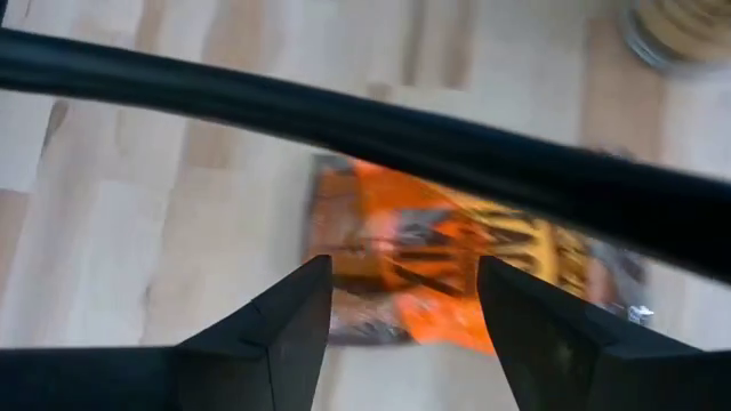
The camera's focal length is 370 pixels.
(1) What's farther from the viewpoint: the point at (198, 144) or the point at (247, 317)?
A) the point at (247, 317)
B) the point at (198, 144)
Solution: B
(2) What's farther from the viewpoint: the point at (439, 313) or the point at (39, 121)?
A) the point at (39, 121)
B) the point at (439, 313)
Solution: A
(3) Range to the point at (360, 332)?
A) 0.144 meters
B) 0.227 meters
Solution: A
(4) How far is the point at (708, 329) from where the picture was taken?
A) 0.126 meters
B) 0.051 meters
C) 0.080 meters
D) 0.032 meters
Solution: A
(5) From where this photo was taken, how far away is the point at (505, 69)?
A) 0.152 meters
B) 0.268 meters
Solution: A
